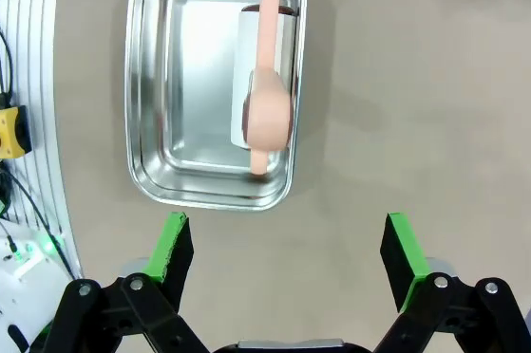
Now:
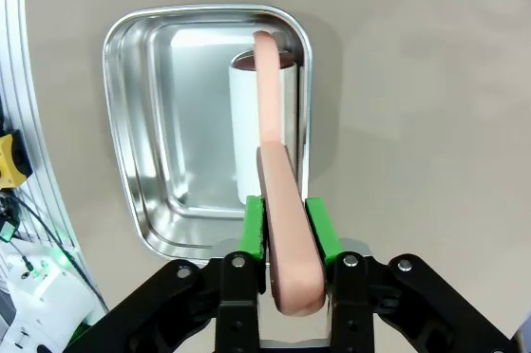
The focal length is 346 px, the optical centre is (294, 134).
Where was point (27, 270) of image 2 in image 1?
[10, 253]
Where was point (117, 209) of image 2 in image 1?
[112, 162]
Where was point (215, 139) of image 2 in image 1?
[215, 92]
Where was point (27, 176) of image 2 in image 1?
[25, 151]
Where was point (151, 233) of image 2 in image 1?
[143, 172]
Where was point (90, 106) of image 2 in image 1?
[105, 56]
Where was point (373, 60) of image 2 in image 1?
[362, 25]
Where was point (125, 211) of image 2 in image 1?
[120, 164]
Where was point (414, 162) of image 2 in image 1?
[401, 127]
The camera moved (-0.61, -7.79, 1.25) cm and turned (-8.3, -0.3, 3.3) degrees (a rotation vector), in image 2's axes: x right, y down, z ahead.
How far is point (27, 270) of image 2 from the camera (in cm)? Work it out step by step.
In image 1: (10, 253)
Lens distortion: too large to triangulate
Estimated depth ~ 49.7 cm
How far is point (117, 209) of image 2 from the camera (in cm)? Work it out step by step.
In image 1: (112, 162)
Lens distortion: too large to triangulate
Estimated depth ~ 29.5 cm
